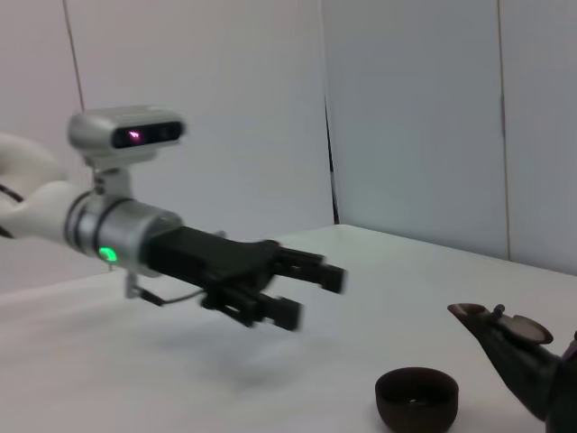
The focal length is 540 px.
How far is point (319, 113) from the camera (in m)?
0.946
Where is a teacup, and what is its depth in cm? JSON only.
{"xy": [416, 397], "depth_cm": 37.8}
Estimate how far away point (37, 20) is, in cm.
72.3
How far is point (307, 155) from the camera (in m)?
0.947
